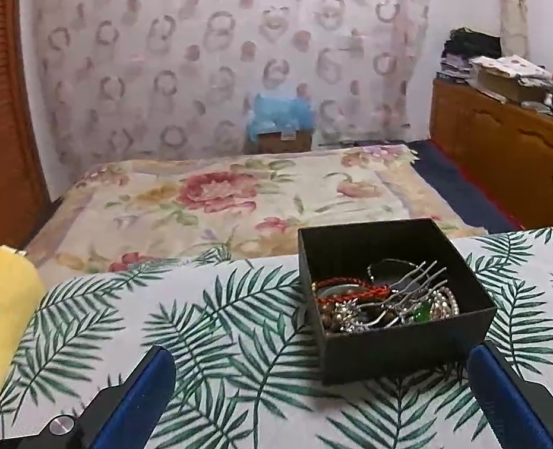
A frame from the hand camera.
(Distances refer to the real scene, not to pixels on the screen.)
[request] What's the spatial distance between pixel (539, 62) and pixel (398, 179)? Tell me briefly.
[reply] My estimate is 134.5 centimetres.
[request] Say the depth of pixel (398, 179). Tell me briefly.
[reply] I'd estimate 123.0 centimetres.
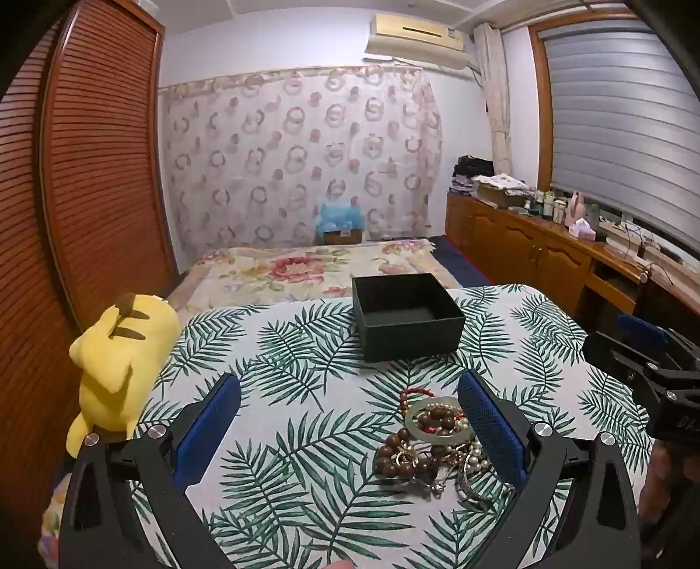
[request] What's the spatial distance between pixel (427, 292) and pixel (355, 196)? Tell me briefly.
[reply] My estimate is 189.1 centimetres.
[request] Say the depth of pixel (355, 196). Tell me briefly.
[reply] I'd estimate 211.5 centimetres.
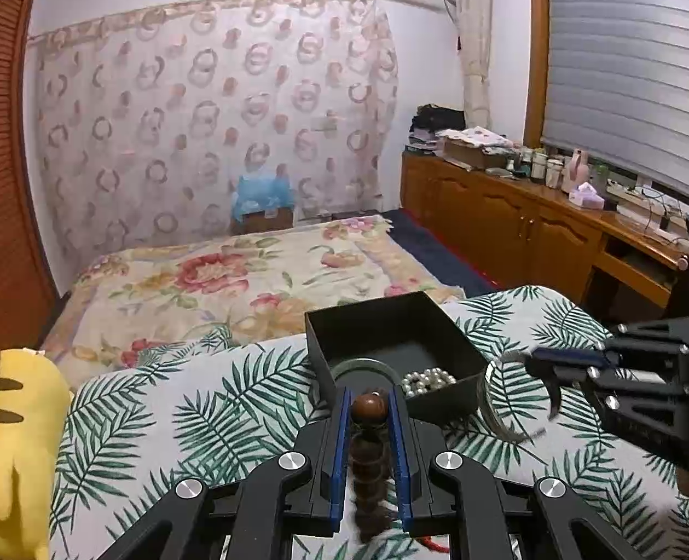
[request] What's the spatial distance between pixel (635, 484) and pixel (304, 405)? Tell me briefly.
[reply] My estimate is 32.5 centimetres.
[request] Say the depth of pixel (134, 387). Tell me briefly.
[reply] I'd estimate 29.0 centimetres.
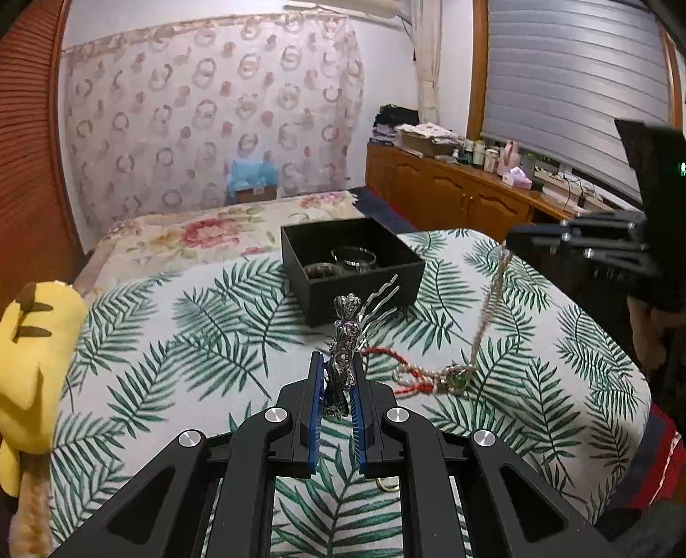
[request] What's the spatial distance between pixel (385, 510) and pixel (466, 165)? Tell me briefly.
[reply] My estimate is 191.8 centimetres.
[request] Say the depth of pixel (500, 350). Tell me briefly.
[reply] I'd estimate 25.9 centimetres.
